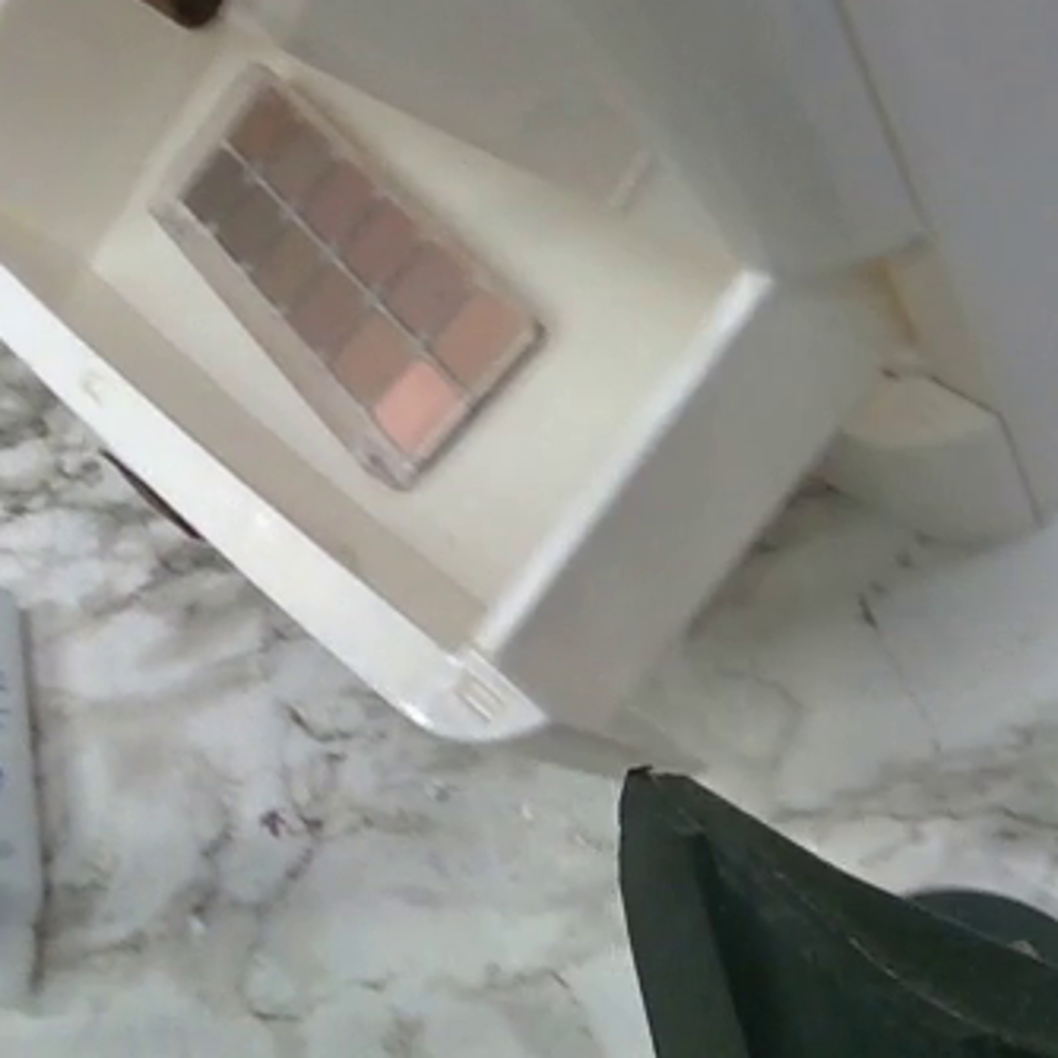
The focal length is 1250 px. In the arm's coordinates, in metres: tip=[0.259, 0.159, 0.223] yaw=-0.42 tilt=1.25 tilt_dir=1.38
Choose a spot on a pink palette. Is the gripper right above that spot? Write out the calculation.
Pink palette: at (350, 274)
Going straight down, the gripper lands at: (797, 921)
Gap right in the picture ≈ -0.065 m
Gap up in the picture ≈ 0.159 m
Picture right, in the arm's axes = (cos(yaw), sin(yaw)) = (cos(-0.42), sin(-0.42)) = (0.913, -0.408)
Picture up, in the arm's axes = (-sin(yaw), cos(yaw)) = (0.408, 0.913)
Move = gap right × picture right + gap up × picture up = -0.065 × (0.913, -0.408) + 0.159 × (0.408, 0.913) = (0.006, 0.172) m
Goal = tip + move = (0.259, 0.159) + (0.006, 0.172) = (0.265, 0.331) m
Length of the move = √(0.006² + 0.172²) = 0.172 m
Lined up (within 0.02 m)? 0.172 ≥ 0.02, so no
